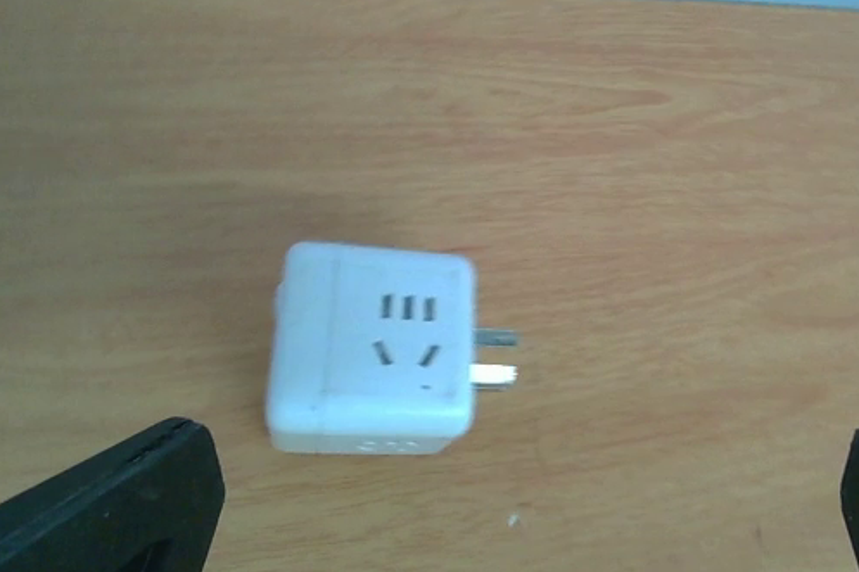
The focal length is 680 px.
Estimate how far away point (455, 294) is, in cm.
20.8
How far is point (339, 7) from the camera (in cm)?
31.3
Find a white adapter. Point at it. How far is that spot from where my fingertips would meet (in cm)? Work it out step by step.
Where the fingertips would meet: pixel (533, 460), depth ~ 9.5 cm
White adapter: pixel (374, 374), depth ~ 19.1 cm
Forward = object depth - fingertip depth = 19.1 - 9.5 = 9.6 cm
Right of the fingertips ~ -4.4 cm
Down from the fingertips ~ 0.9 cm
Straight-line distance = sqrt(forward**2 + right**2 + down**2) = sqrt(9.6**2 + (-4.4)**2 + 0.9**2) = 10.6 cm
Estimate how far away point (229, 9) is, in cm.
29.5
